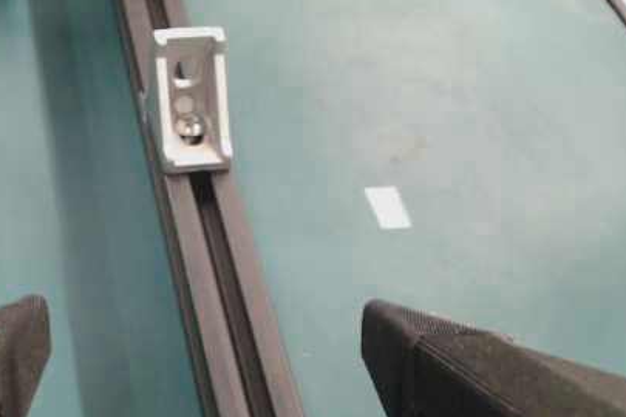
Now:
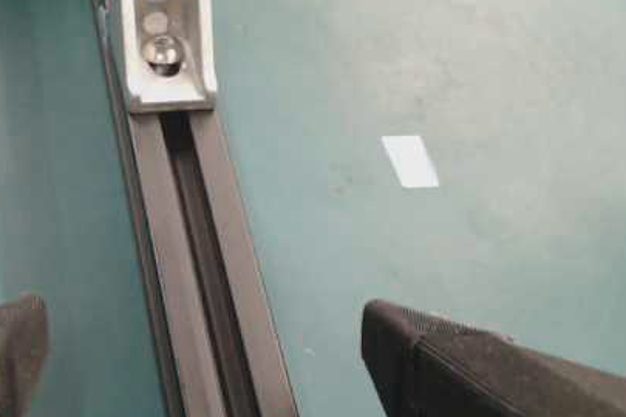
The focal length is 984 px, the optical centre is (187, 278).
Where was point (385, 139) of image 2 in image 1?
[367, 190]
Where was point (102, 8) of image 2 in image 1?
[141, 93]
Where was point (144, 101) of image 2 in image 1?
[177, 164]
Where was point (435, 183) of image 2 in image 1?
[408, 224]
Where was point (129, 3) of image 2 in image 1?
[164, 92]
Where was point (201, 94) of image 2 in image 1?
[220, 158]
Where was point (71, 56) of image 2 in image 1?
[113, 129]
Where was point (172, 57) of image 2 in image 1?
[197, 131]
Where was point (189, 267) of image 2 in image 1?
[215, 288]
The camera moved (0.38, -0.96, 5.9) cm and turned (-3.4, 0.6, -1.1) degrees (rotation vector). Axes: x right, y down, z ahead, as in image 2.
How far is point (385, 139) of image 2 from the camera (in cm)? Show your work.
Same point in image 1: (367, 190)
Lens distortion: small
With the camera's turn undone = (367, 190) rotated by (3.4, -0.6, 1.1) degrees = (360, 134)
Shift in x = 360 − 385 = -25 px
Pixels from centre = 360 − 187 = 173 px
Depth = (focal length × move right − pixels from centre × move ahead) / shift = (984 × 0.38 − 173 × 5.9) / (-25) = (373.92 − 1020.7) / (-25) = -646.78 / (-25) = 25.9 cm
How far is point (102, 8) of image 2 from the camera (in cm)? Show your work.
Same point in image 1: (141, 93)
Lens distortion: small
With the camera's turn undone = (141, 93) rotated by (3.4, -0.6, 1.1) degrees = (134, 31)
Shift in x = 134 − 102 = 32 px
Pixels from centre = 134 − 187 = -53 px
Depth = (focal length × move right − pixels from centre × move ahead) / shift = (984 × 0.38 − (-53) × 5.9) / 32 = (373.92 − (-312.7)) / 32 = 686.62 / 32 = 21.5 cm
